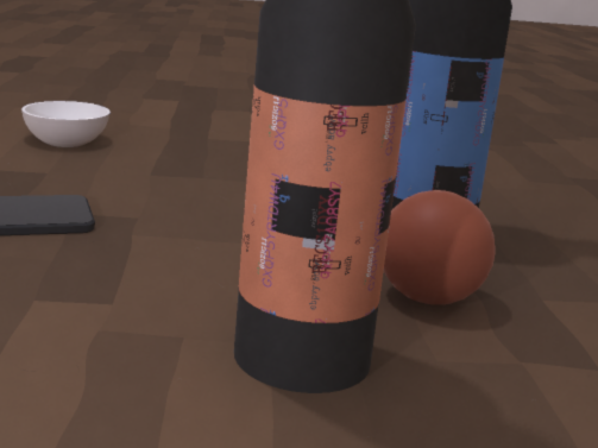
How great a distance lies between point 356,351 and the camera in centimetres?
43.2

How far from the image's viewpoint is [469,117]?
59.9 centimetres

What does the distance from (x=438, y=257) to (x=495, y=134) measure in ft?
1.987

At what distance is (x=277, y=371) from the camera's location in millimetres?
427

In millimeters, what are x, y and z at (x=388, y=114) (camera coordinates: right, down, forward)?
(42, -52, 392)

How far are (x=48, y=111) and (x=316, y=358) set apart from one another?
55.5cm

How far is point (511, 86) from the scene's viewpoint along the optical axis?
58.28 inches

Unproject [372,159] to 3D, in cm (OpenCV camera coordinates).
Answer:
(3.5, -3.0, 39.4)

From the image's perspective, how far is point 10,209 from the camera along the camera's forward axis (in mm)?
618

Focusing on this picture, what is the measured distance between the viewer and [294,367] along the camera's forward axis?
1.390 ft

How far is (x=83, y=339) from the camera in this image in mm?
457

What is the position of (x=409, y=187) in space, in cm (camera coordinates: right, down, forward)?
(8.2, -2.8, 62.2)

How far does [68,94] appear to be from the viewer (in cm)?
108.0

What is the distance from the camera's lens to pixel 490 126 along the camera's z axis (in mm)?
618
